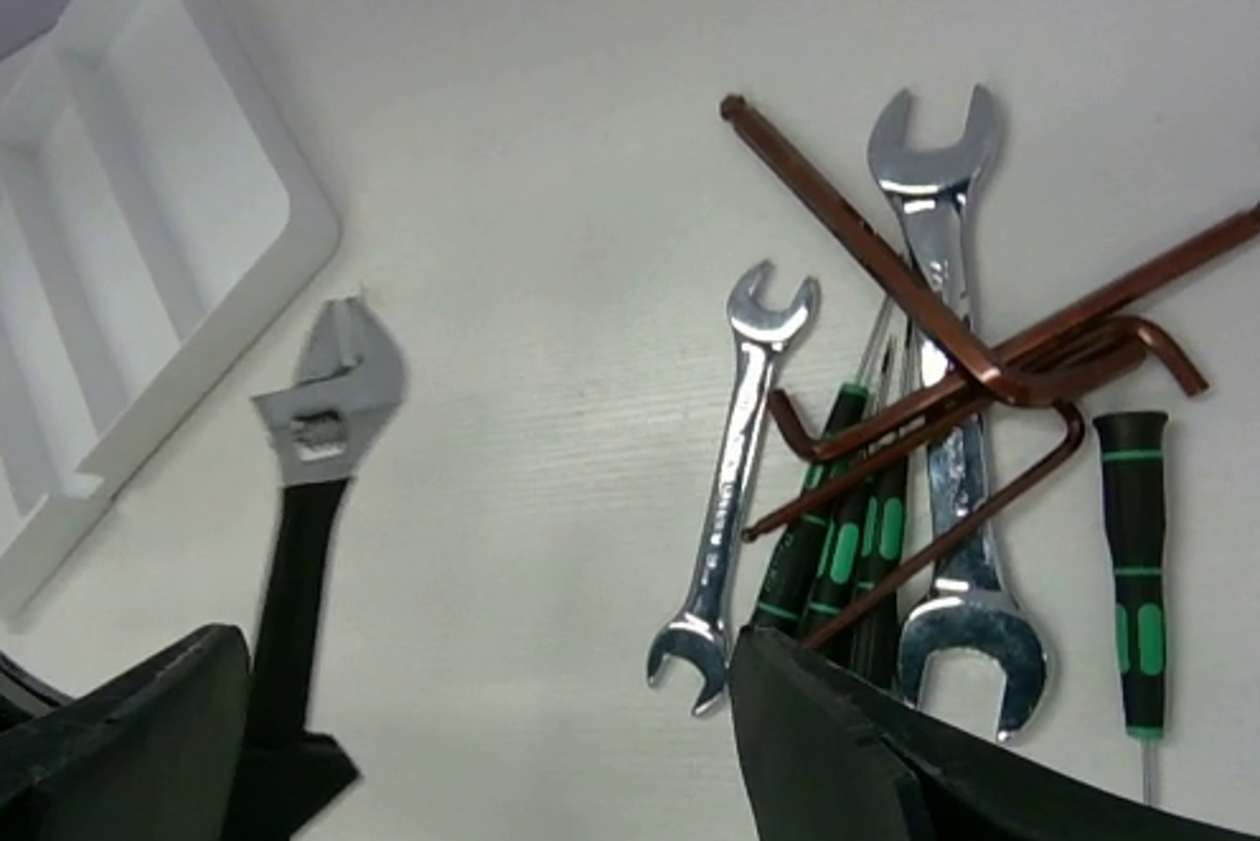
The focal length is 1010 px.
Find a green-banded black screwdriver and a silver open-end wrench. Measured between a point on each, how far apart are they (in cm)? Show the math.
Green-banded black screwdriver: at (1134, 435), depth ≈ 29.3 cm
Silver open-end wrench: at (692, 639), depth ≈ 37.8 cm
Gap in the image plane ≈ 13.4 cm
Depth gap = 37.8 - 29.3 = 8.5 cm
Straight-line distance = √(gap in the image plane² + depth gap²) = √(13.4² + 8.5²) = 15.9 cm
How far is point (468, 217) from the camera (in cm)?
46.2
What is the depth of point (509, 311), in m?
0.444
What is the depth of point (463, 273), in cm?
46.0
